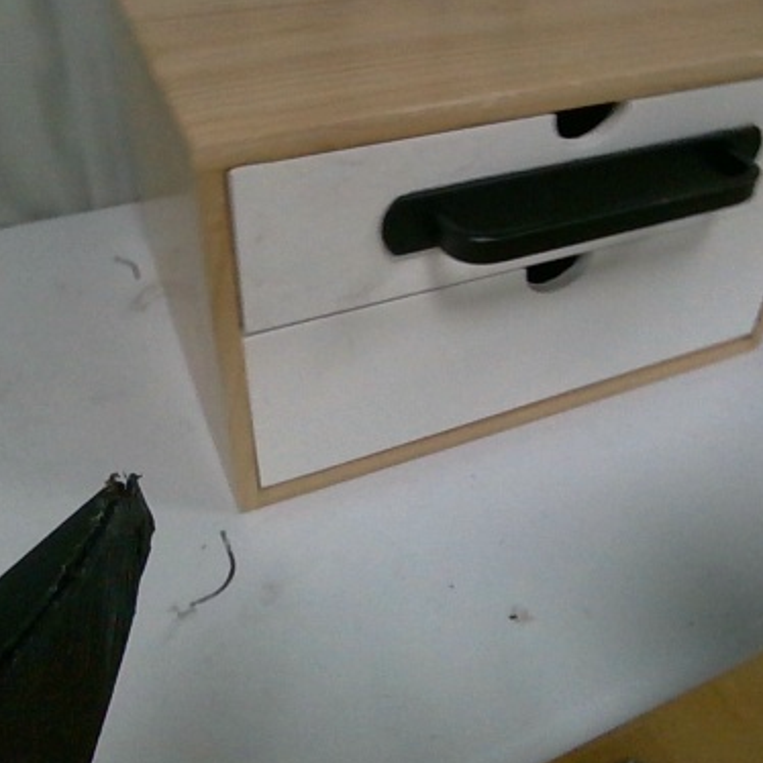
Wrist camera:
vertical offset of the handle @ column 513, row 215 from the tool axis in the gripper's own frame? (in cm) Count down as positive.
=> 6.8
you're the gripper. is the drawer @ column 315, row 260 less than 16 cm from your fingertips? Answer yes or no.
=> No.
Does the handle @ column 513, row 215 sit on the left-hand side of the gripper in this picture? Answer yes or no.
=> No.
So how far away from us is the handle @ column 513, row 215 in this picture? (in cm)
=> 33.2
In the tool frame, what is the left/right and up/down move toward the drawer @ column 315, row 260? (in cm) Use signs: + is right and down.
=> [-3.3, 8.1]
